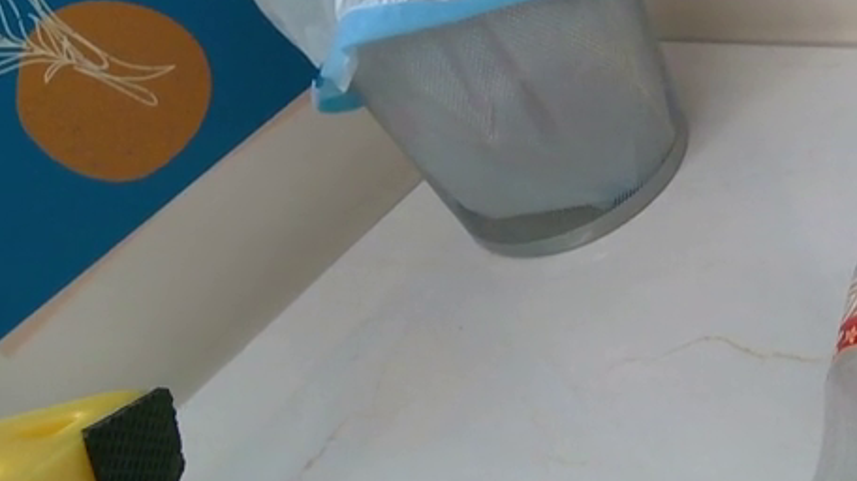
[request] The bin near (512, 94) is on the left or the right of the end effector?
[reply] left
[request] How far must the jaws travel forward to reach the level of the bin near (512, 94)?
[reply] approximately 388 mm
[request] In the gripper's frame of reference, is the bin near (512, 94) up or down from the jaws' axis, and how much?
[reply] down: 104 mm
